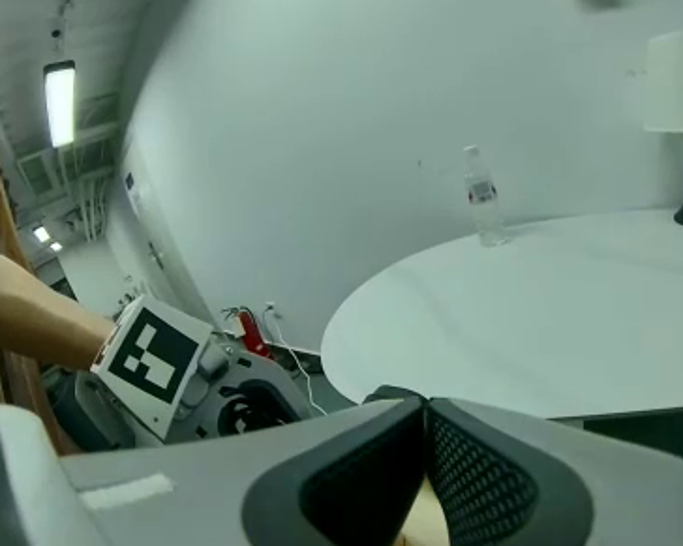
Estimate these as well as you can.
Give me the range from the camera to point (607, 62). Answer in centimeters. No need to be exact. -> 33
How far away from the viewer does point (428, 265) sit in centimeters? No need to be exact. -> 63
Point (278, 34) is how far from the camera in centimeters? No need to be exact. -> 86
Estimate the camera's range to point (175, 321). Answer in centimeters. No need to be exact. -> 22
